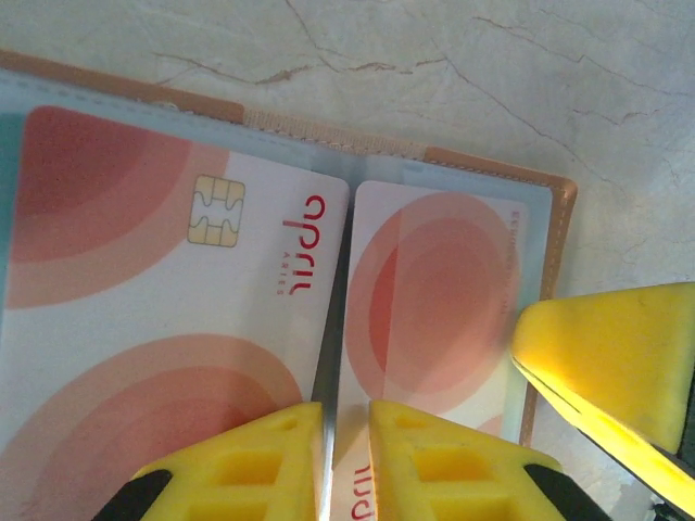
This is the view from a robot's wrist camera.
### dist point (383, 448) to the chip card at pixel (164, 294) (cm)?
4.3 cm.

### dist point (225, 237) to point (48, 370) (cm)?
3.2 cm.

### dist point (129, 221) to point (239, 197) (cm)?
1.7 cm.

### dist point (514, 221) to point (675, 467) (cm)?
6.0 cm.

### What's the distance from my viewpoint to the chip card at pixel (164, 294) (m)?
0.068 m.

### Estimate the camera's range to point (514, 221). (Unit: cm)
10.9 cm.

